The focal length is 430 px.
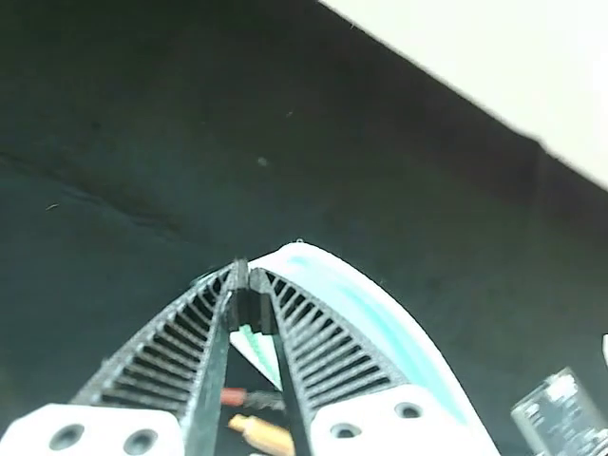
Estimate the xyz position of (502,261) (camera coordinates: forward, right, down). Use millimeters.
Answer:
(292, 140, 26)

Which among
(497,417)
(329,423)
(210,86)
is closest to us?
(329,423)

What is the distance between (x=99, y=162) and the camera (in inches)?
15.07

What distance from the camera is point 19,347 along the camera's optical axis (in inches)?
13.21

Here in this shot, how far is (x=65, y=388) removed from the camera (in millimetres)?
321

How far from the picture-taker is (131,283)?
0.339 m

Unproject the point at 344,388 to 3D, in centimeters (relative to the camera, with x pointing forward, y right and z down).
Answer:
(8.4, 1.0, 3.2)

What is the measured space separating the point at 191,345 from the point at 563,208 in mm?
284

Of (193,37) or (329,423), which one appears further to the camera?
(193,37)

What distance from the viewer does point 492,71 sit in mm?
341

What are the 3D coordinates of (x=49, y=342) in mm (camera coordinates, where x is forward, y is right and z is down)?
(334, -188, 92)

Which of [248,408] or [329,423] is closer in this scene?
[329,423]

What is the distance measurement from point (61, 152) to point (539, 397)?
420 millimetres

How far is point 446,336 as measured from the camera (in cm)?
28.6

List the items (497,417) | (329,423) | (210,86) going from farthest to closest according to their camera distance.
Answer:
(210,86), (497,417), (329,423)

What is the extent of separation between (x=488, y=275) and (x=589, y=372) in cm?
8.1

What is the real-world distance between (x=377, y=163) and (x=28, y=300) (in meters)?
0.298

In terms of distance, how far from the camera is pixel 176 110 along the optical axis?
0.385 metres

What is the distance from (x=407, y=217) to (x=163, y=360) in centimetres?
24.9

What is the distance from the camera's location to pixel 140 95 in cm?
39.8

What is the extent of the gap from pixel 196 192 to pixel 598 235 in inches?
11.44

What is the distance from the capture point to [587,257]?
0.921 feet
